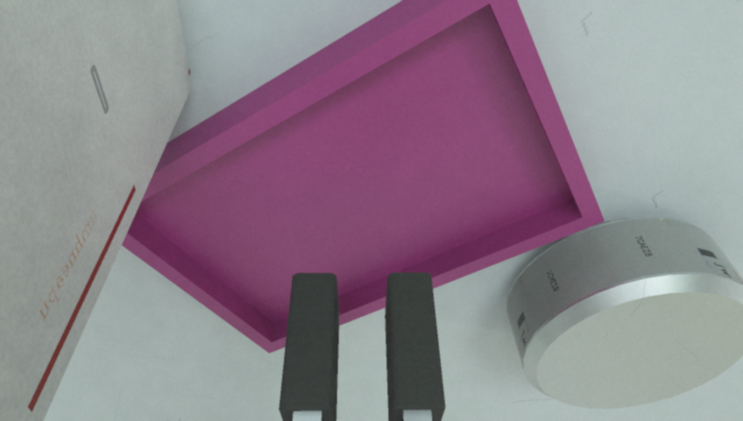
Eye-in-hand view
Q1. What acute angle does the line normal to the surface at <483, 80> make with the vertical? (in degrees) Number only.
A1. 0

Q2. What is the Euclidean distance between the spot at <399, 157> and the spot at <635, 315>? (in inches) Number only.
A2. 3.7

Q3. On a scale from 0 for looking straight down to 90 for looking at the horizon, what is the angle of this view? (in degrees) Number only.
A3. 42

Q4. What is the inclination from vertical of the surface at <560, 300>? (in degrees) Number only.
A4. 0

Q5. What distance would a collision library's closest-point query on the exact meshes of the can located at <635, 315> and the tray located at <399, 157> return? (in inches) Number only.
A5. 0.5

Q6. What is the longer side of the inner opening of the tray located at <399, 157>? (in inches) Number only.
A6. 5.0

